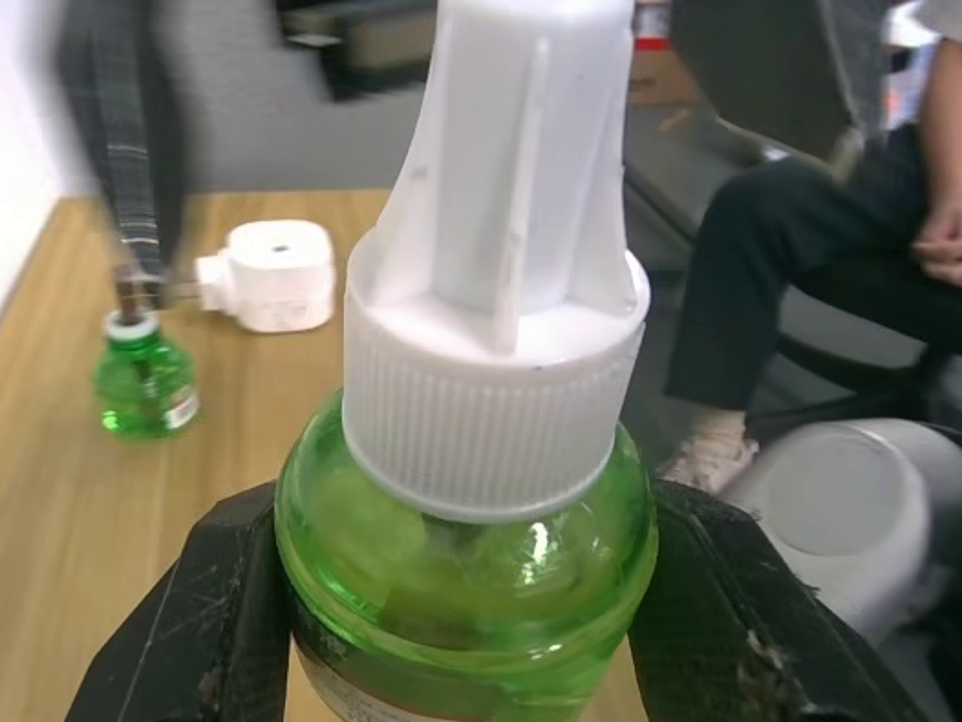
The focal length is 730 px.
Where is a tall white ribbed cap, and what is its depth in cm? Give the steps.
Position in the image: (496, 306)
Edge pixels: (350, 261), (635, 261)
Span in pixels = 635 - 350 = 285 px
True span: about 2.4 cm
Depth = focal length * true span / span in pixels = 730 * 2.4 / 285 = 6.1 cm
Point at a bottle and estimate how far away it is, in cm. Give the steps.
Position in the image: (143, 379)
Edge pixels: (132, 317), (154, 436)
Span in pixels = sqrt((154 - 132)^2 + (436 - 317)^2) = 121 px
True span: about 5.3 cm
Depth = focal length * true span / span in pixels = 730 * 5.3 / 121 = 32.0 cm
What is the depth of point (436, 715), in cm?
7.3
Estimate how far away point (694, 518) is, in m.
0.075
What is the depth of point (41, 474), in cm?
30.4
